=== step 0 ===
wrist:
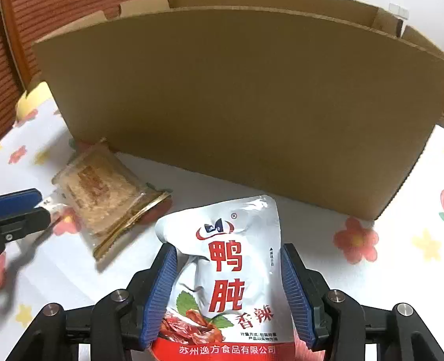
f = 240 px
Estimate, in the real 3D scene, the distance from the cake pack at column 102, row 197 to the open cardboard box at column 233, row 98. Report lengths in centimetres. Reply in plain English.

As the crow flies, the cake pack at column 102, row 197 to the open cardboard box at column 233, row 98 is 10.8 cm.

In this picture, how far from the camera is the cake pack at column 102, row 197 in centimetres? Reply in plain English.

In this image, the depth of the cake pack at column 102, row 197 is roughly 15.3 cm.

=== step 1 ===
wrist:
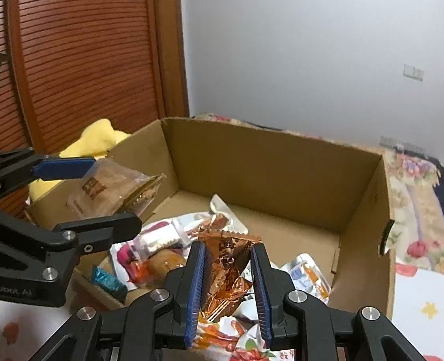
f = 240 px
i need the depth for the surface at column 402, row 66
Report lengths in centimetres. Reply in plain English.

By my estimate, the surface at column 402, row 66 is 128.4 cm from the camera.

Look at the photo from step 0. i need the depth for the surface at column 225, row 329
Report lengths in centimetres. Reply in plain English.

The surface at column 225, row 329 lies at roughly 9.7 cm from the camera.

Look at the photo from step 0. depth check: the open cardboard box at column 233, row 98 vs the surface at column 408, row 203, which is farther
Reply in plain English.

When the open cardboard box at column 233, row 98 and the surface at column 408, row 203 are compared by camera distance, the farther is the surface at column 408, row 203.

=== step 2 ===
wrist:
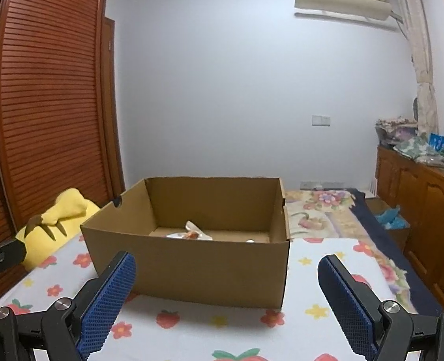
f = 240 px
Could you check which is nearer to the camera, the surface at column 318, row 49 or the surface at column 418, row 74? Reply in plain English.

Of the surface at column 318, row 49 and the surface at column 418, row 74, the lower depth value goes to the surface at column 418, row 74.

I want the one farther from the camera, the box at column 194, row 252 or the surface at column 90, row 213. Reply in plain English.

Of the box at column 194, row 252 and the surface at column 90, row 213, the one farther from the camera is the surface at column 90, row 213.

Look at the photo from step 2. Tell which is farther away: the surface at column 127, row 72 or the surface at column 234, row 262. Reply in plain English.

As for the surface at column 127, row 72 and the surface at column 234, row 262, the farther away is the surface at column 127, row 72.

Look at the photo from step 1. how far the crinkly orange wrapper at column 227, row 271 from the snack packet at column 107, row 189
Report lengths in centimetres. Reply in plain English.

Straight-line distance, the crinkly orange wrapper at column 227, row 271 to the snack packet at column 107, row 189: 9.7 cm.

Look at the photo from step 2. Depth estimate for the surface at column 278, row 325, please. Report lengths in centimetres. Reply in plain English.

The surface at column 278, row 325 sits 28.4 cm from the camera.

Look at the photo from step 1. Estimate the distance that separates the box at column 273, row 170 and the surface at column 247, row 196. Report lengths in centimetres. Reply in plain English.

Straight-line distance, the box at column 273, row 170 to the surface at column 247, row 196: 6.1 cm.

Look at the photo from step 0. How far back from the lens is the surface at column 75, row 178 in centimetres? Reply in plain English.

The estimated depth of the surface at column 75, row 178 from the camera is 16.8 cm.

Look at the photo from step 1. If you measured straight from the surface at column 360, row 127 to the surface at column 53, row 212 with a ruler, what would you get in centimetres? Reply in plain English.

The surface at column 360, row 127 and the surface at column 53, row 212 are 204.2 cm apart.

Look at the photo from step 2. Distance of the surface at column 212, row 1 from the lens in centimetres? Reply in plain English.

The distance between the lens and the surface at column 212, row 1 is 183.3 cm.

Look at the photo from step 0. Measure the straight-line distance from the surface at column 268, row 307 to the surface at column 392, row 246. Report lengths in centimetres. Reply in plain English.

Going straight from the surface at column 268, row 307 to the surface at column 392, row 246 covers 10.2 cm.

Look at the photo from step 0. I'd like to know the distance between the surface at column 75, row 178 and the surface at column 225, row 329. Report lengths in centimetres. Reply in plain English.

The distance from the surface at column 75, row 178 to the surface at column 225, row 329 is 15.5 cm.

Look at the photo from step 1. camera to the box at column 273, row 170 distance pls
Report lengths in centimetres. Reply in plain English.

From where the picture was taken, the box at column 273, row 170 is about 30.4 cm away.

